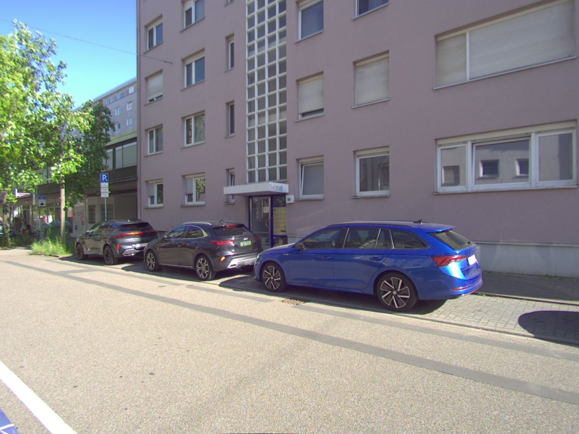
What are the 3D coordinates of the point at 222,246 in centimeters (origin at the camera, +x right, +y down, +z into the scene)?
(-170, 72, 899)

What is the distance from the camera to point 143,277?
996 centimetres

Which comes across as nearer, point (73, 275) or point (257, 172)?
point (73, 275)

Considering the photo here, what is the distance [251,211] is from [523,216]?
896cm

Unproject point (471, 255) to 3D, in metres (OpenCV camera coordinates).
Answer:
(2.86, 0.59, 5.94)

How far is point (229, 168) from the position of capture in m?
15.0

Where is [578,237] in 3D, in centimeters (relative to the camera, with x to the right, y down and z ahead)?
(619, 42, 823)

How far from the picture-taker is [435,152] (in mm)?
10041

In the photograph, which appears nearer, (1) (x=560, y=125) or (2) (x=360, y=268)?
(2) (x=360, y=268)

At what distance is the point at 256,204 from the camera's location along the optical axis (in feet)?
49.1

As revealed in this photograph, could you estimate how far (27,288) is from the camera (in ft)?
26.2

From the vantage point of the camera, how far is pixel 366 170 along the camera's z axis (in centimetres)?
1323

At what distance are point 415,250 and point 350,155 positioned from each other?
5992mm

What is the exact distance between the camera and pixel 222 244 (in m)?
9.01

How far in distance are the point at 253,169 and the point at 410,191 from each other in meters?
6.26

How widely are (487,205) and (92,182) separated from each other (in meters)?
19.4

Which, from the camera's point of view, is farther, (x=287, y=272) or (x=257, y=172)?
(x=257, y=172)

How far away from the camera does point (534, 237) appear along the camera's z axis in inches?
343

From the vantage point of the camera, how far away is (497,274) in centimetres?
912

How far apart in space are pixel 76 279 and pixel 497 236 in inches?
428

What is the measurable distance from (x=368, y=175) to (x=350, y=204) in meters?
2.41

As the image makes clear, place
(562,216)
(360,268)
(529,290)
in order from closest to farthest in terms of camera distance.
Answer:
1. (360,268)
2. (529,290)
3. (562,216)

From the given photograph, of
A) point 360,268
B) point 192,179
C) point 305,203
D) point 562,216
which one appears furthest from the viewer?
point 192,179
